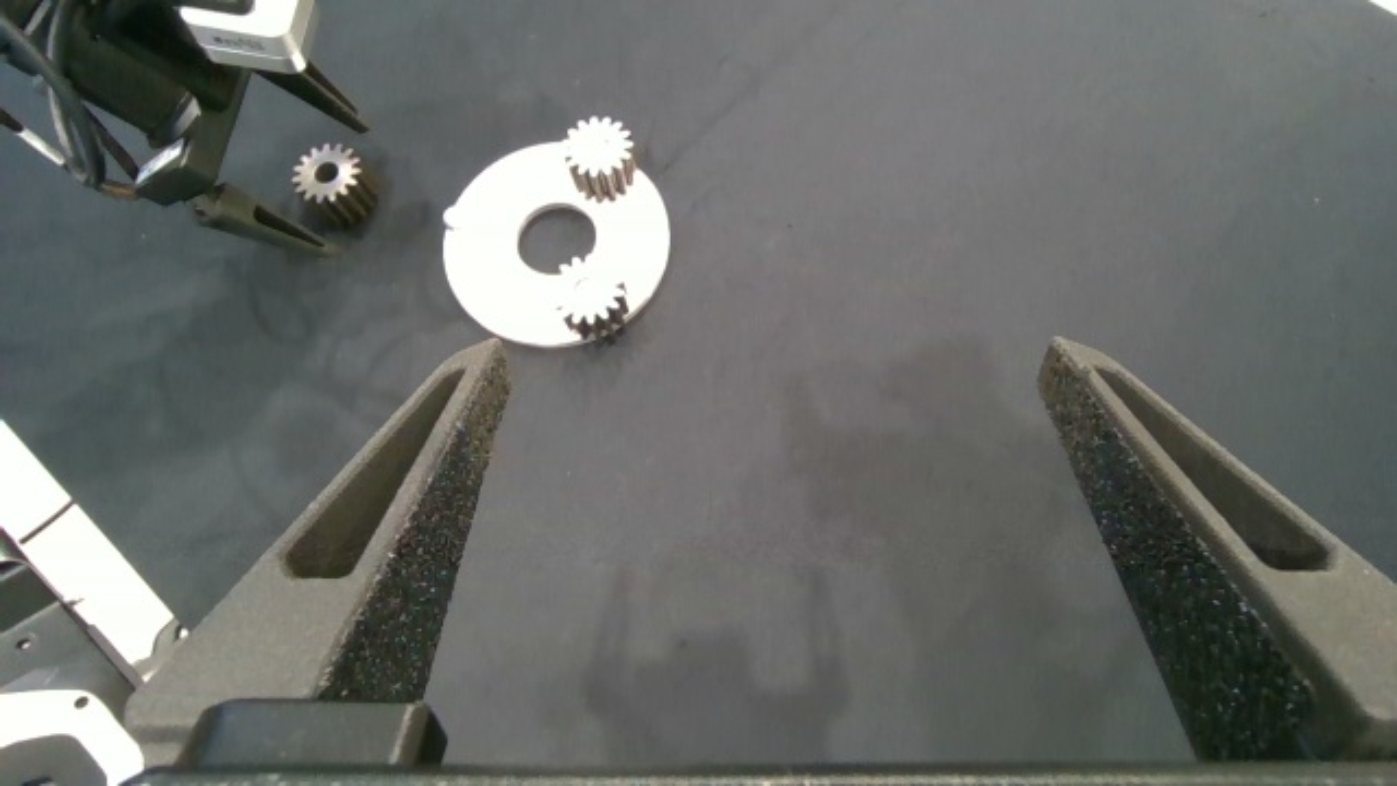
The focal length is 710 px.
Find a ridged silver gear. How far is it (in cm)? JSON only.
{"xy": [594, 308], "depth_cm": 39.0}
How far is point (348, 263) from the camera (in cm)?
43.6
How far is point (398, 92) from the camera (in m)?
0.474
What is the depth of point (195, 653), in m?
0.069
